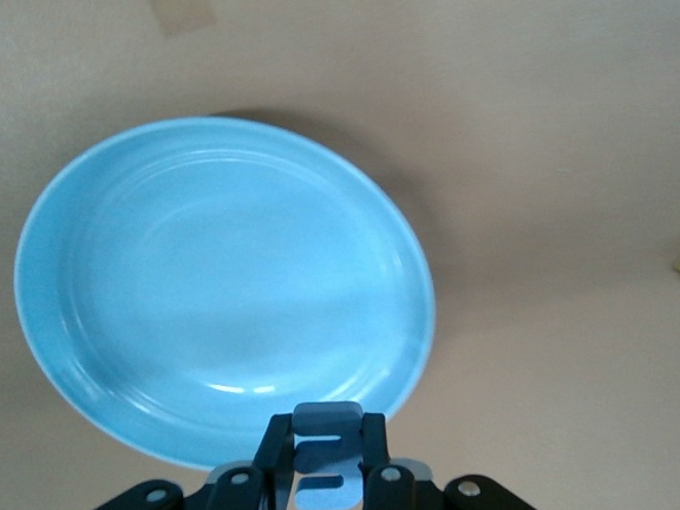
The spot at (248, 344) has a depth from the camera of 25.4 cm.
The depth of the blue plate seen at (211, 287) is 23.9 cm.
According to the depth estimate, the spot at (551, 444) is 29.5 cm from the camera.
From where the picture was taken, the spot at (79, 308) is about 23.5 cm away.
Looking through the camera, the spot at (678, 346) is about 26.5 cm away.
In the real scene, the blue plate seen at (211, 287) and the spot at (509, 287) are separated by 15.9 cm, point to point.
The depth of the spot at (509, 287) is 24.7 cm.
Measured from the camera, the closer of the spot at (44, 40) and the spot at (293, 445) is the spot at (293, 445).
